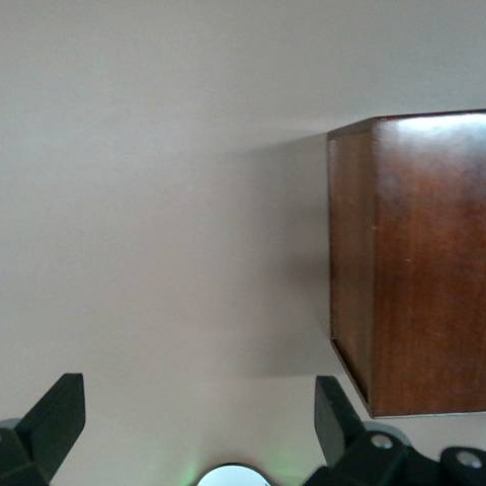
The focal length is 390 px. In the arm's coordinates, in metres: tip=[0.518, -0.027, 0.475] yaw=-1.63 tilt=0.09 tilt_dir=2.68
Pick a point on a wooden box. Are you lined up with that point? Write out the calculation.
Wooden box: pixel (437, 192)
Spot straight below the gripper: (228, 234)
Error right in the picture ≈ 0.224 m
Error up in the picture ≈ 0.071 m
Picture right, in the arm's axes = (cos(yaw), sin(yaw)) = (cos(-1.63), sin(-1.63)) = (-0.059, -0.998)
Picture up, in the arm's axes = (-sin(yaw), cos(yaw)) = (0.998, -0.059)
Move = error right × picture right + error up × picture up = 0.224 × (-0.059, -0.998) + 0.071 × (0.998, -0.059) = (0.058, -0.228) m
Target = tip + move = (0.518, -0.027) + (0.058, -0.228) = (0.576, -0.255) m
Length of the move = √(0.058² + (-0.228)²) = 0.235 m
Lined up (within 0.02 m)? 0.235 ≥ 0.02, so no
